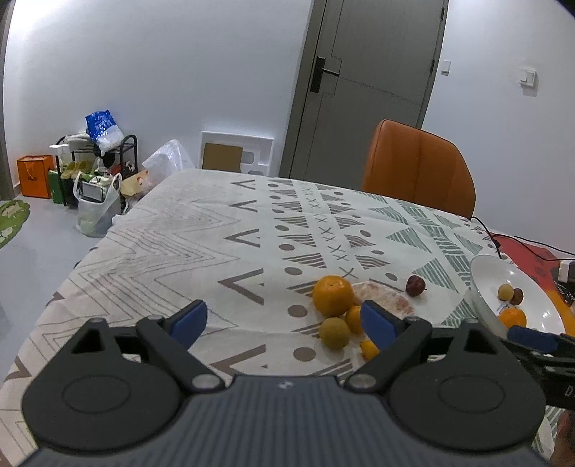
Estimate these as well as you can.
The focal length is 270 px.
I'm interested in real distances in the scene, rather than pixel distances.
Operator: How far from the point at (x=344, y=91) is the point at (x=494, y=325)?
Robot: about 1619 mm
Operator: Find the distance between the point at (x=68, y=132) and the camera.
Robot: about 1411 mm
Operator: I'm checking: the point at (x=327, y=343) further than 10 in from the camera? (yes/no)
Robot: no
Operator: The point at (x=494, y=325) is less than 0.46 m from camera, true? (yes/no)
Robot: yes
